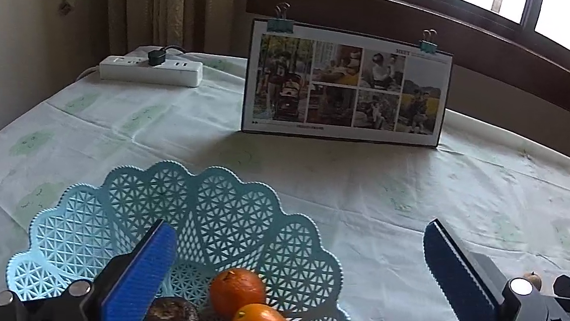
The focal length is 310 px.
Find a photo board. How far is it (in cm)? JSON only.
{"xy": [346, 86], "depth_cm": 40.1}
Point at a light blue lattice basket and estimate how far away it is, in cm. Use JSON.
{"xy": [220, 204], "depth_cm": 23.8}
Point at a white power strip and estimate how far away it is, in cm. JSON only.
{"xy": [152, 70], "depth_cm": 46.2}
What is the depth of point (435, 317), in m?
0.208
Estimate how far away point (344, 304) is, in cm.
21.4
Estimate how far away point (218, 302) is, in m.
0.175
